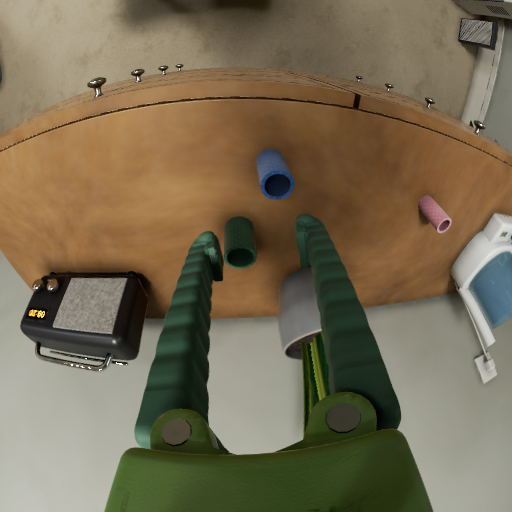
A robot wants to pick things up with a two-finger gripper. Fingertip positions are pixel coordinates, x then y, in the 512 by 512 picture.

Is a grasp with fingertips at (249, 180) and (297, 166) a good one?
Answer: Yes

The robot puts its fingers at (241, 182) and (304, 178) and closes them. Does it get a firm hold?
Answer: Yes

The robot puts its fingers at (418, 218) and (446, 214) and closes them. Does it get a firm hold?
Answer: Yes

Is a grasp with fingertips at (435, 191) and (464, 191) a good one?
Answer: No

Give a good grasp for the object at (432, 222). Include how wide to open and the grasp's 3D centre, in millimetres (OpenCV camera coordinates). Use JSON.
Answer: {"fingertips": [[423, 224], [444, 202]], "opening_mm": 54, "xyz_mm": [296, -70, 318]}

